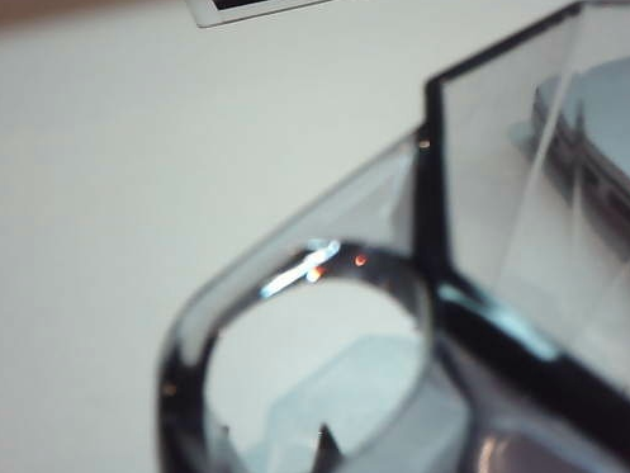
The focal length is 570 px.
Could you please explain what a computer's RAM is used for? RAM temporarily holds the data and programs that a computer is currently using.
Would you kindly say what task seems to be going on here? No clear task is visible
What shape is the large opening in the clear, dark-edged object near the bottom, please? Round, roughly a circle
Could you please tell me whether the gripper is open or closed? I can't tell from this photo whether the gripper is open or closed.
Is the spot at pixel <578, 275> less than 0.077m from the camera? no
